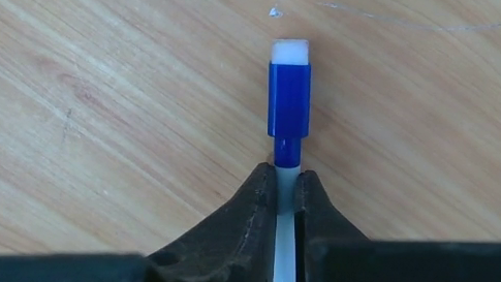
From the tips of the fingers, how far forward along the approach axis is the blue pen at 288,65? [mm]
Approximately 16 millimetres.
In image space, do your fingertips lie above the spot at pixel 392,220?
Yes.
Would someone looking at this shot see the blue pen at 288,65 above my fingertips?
Yes.
